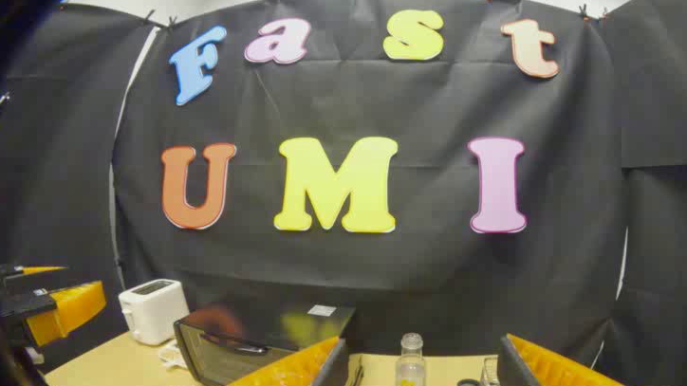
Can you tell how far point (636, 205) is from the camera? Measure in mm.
Point (636, 205) sits about 547 millimetres away.
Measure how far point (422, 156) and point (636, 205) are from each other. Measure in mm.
roughly 648 millimetres
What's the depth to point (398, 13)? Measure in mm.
Roughly 890 millimetres.
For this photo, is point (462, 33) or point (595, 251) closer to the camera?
Point (595, 251) is in front.
